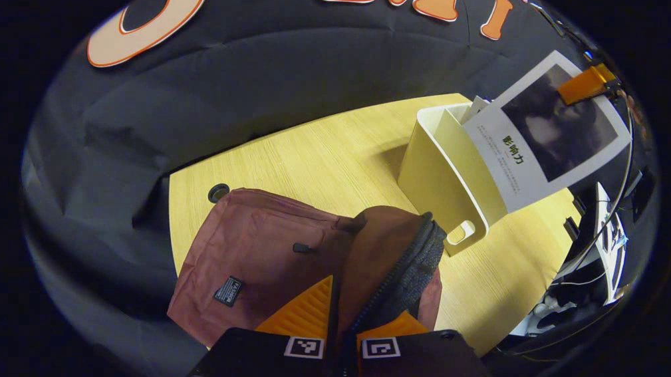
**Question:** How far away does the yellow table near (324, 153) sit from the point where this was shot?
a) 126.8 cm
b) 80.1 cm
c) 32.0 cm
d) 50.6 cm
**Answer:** d

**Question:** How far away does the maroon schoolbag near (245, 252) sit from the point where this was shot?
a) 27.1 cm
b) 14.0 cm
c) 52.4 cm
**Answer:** a

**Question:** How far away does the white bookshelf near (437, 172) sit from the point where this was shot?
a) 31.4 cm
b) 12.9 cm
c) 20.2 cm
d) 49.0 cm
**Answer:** a

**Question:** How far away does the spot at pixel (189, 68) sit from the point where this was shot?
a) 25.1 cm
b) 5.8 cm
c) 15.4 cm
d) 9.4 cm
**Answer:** a

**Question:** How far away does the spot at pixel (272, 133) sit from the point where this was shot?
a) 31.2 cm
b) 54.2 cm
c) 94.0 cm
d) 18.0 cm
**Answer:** b

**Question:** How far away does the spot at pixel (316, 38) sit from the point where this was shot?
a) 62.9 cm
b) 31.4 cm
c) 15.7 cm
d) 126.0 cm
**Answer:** b

